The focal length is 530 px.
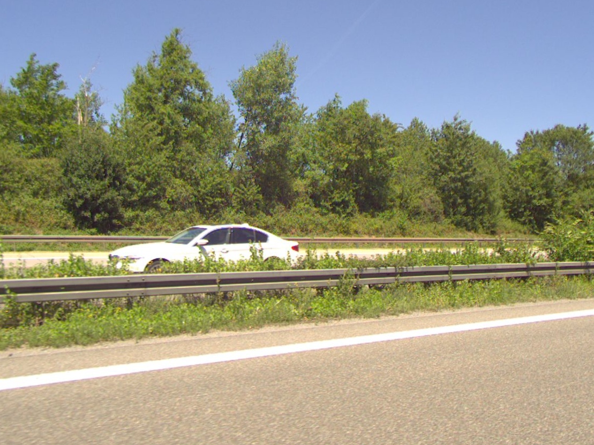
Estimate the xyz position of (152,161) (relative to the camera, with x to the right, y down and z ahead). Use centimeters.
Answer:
(-857, -350, 3071)

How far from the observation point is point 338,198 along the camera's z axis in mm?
40262

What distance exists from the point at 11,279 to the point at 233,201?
28218 mm

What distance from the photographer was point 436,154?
157ft

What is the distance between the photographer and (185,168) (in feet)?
107

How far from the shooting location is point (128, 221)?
1172 inches

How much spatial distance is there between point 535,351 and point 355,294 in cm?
377

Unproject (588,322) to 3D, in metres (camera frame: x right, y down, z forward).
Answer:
(4.39, 1.45, 8.33)

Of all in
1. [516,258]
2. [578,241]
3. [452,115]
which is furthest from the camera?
[452,115]

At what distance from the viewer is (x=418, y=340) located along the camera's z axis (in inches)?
260

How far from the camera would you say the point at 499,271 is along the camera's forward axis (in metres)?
12.2

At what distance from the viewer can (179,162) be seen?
107ft

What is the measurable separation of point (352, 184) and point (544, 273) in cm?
2714

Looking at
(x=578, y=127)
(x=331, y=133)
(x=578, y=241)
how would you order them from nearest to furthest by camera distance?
(x=578, y=241) < (x=331, y=133) < (x=578, y=127)

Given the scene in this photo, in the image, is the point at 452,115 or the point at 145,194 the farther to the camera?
the point at 452,115

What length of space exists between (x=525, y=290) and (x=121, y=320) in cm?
863

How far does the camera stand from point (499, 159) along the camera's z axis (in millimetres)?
55008

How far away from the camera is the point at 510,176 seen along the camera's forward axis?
5213 centimetres

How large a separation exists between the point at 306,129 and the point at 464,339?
35208 mm

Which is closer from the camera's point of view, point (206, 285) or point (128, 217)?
point (206, 285)

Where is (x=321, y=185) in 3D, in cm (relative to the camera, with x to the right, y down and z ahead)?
(180, -269, 4012)

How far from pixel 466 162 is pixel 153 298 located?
42276 millimetres

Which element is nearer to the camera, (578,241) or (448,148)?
(578,241)
